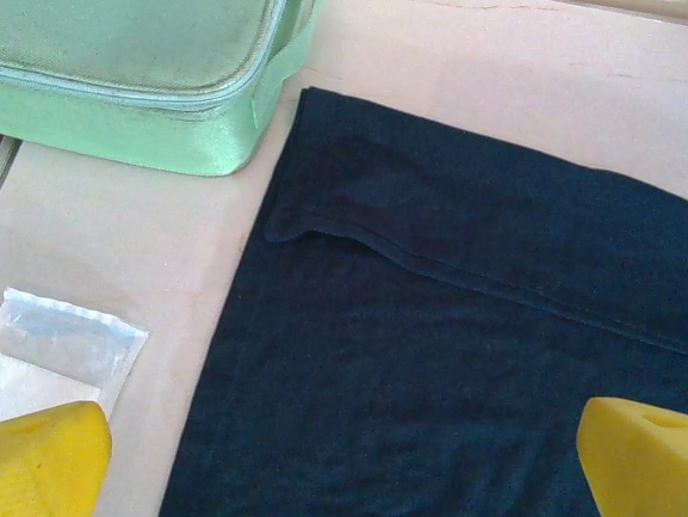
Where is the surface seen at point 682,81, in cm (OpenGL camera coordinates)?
(29.3, 15.3, -40.5)

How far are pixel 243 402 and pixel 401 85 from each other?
0.271m

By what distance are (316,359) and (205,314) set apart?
80 mm

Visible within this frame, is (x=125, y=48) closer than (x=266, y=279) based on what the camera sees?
Yes

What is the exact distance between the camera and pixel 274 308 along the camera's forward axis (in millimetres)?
315

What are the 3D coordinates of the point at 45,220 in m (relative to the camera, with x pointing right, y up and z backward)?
(-0.210, 0.027, -0.323)

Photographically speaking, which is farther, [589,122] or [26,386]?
[589,122]

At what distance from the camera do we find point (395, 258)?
328mm

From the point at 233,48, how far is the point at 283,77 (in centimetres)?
6.3

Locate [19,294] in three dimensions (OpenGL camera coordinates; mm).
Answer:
(-213, -24, -302)

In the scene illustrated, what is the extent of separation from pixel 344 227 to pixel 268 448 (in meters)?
0.150

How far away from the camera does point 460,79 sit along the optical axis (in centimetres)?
38.8

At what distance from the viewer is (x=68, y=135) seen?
0.313m

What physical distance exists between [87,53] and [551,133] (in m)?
0.337

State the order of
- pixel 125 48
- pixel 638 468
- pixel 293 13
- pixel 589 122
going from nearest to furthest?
pixel 638 468
pixel 125 48
pixel 293 13
pixel 589 122

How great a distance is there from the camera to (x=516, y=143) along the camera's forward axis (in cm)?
37.3

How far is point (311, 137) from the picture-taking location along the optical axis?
1.147ft

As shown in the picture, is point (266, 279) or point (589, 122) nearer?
point (266, 279)

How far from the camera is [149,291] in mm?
314

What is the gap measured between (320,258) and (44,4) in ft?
0.755

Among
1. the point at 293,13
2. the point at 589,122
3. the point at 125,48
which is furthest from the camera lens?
the point at 589,122

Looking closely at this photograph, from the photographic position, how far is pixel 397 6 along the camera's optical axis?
40.6cm

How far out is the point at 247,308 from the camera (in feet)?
1.031
